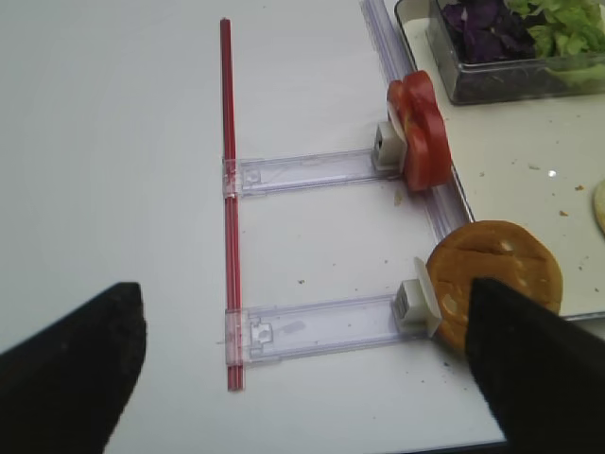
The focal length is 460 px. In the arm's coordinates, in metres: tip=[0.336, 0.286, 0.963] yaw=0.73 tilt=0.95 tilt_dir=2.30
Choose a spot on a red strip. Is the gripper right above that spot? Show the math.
Red strip: pixel (232, 218)
Going straight down, the gripper lands at: (303, 428)
Gap right in the image ≈ -0.058 m
Gap up in the image ≈ 0.158 m
Image right, in the arm's axes = (cos(yaw), sin(yaw)) = (cos(0.73), sin(0.73)) = (0.745, 0.667)
Image up, in the arm's axes = (-sin(yaw), cos(yaw)) = (-0.667, 0.745)
Move = gap right × image right + gap up × image up = -0.058 × (0.745, 0.667) + 0.158 × (-0.667, 0.745) = (-0.149, 0.079) m
Goal = tip + move = (0.336, 0.286) + (-0.149, 0.079) = (0.187, 0.365) m
Length of the move = √((-0.149)² + 0.079²) = 0.169 m
Lined up (within 0.02 m)? 0.169 ≥ 0.02, so no
